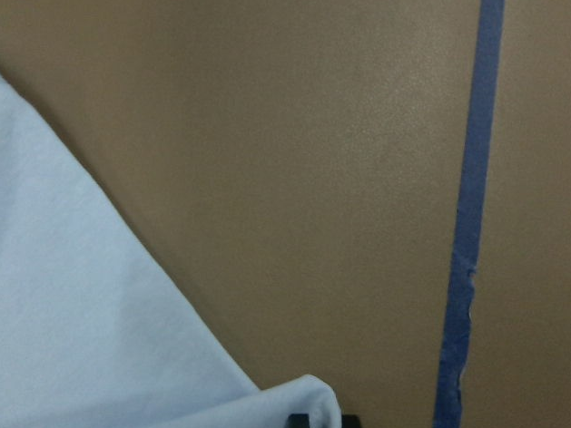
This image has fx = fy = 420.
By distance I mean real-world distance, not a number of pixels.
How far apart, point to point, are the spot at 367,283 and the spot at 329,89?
3.3 in

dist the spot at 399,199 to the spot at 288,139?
2.1 in

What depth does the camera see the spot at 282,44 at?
7.2 in

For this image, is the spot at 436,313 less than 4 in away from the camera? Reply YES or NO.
NO

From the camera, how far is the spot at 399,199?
6.7 in

